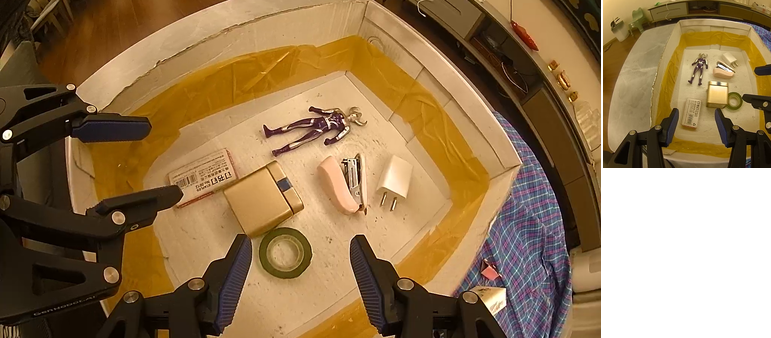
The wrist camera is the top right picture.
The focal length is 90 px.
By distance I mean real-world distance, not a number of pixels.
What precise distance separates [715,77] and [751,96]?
15.3 cm

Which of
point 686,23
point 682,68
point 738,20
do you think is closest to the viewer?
point 686,23

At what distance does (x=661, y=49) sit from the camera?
34.8cm

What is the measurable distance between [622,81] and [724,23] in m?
0.427

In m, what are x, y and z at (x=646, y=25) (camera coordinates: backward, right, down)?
(-1.528, -0.934, -1.284)

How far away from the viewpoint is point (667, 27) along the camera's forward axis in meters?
0.444

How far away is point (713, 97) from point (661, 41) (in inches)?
13.69

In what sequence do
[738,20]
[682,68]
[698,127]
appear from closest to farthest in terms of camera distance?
[698,127], [682,68], [738,20]

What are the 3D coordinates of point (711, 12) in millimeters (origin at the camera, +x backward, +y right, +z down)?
(-1055, 358, -1150)

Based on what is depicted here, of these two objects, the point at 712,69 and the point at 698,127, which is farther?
the point at 712,69

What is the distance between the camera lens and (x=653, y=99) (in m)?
0.121

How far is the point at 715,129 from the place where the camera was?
18.8 cm

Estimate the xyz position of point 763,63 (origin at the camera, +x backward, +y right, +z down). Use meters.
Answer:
(-0.158, 0.187, -0.055)

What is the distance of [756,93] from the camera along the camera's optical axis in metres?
0.197

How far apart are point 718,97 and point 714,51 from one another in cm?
18.9

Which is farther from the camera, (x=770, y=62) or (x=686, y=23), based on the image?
(x=686, y=23)

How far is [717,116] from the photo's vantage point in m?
0.101

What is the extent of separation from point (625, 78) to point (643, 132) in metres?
0.332

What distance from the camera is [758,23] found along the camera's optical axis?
0.942 meters

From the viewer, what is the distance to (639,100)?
25.7 cm

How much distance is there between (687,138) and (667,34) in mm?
450

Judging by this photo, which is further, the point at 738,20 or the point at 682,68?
the point at 738,20

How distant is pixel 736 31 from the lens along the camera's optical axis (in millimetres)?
212
